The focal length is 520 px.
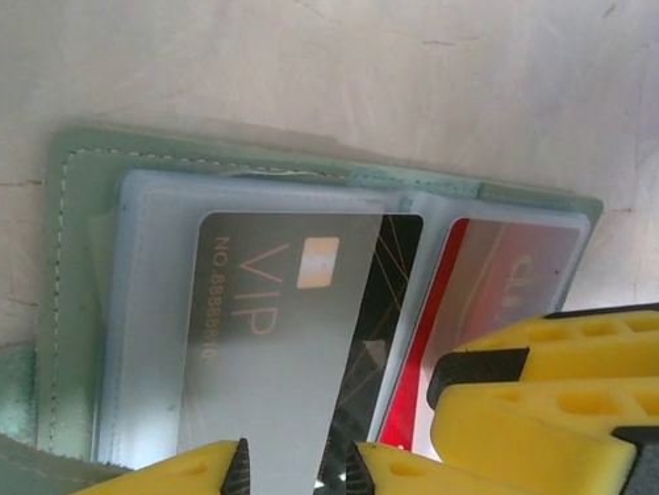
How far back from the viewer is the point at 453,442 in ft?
0.369

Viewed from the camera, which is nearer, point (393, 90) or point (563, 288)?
point (393, 90)

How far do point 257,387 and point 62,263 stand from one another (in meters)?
0.047

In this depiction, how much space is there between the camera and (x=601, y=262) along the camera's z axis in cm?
19.6

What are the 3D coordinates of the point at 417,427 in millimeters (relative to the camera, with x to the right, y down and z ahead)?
(26, 52, 150)

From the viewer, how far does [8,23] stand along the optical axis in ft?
0.241

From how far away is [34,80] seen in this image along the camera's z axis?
0.078 metres

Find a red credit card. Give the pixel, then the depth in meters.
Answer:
(500, 252), 0.143 meters

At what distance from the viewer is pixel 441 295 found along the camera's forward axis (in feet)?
0.441

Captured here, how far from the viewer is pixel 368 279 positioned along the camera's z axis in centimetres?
11.6

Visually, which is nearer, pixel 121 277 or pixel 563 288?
pixel 121 277

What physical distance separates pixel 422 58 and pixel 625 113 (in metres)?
0.087

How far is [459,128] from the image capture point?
0.131m

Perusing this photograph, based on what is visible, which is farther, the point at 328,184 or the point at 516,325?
the point at 516,325

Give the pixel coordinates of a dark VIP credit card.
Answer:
(278, 352)

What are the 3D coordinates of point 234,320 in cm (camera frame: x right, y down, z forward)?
(-1.9, 1.4, 10.0)

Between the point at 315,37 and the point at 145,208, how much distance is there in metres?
0.047

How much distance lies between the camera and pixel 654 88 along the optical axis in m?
0.171
